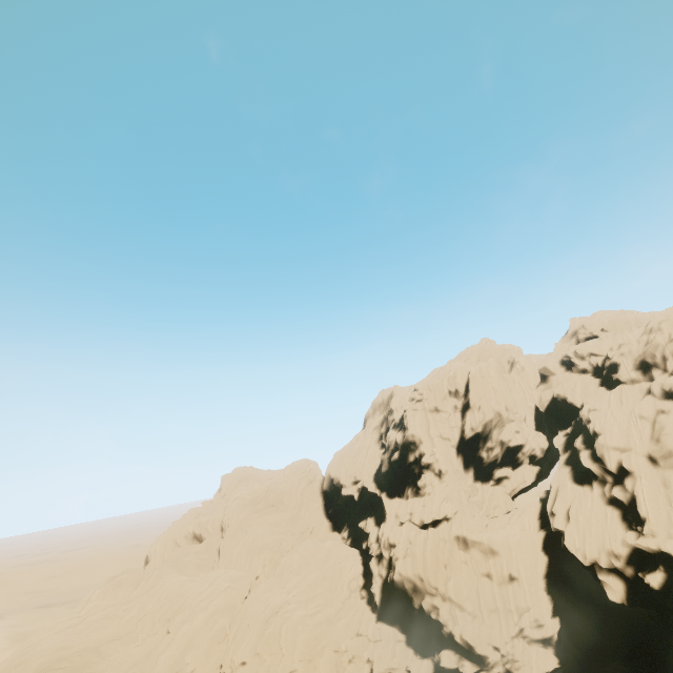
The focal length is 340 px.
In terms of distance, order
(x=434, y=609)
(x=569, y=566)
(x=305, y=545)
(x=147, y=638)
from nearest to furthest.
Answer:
(x=569, y=566) → (x=434, y=609) → (x=147, y=638) → (x=305, y=545)

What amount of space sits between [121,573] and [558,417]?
2872 inches

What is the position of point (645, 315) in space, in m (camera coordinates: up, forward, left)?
(3.65, 59.94, -54.97)

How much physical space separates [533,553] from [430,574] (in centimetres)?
1253

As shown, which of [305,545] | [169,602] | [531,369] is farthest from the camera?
[531,369]

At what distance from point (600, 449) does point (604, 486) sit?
4.08 metres

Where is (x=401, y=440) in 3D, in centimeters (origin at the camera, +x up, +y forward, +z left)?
(-1610, 5231, -1005)

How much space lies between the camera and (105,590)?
49406mm

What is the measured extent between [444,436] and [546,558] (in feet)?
58.2

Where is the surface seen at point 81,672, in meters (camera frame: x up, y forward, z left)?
(-39.88, 39.94, 30.27)

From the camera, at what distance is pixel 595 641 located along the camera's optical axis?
3266 centimetres

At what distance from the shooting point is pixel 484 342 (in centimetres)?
7425

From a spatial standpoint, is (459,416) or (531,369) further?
(531,369)

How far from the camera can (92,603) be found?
48000 millimetres

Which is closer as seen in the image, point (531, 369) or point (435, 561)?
point (435, 561)

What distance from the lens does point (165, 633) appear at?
4594 centimetres

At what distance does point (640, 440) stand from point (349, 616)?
4452 centimetres

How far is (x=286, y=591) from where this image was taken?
50.6 m

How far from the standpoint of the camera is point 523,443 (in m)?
52.4

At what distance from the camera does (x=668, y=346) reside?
42406mm

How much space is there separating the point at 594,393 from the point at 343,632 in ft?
162

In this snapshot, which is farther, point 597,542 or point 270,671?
point 270,671

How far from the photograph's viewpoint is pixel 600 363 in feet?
174
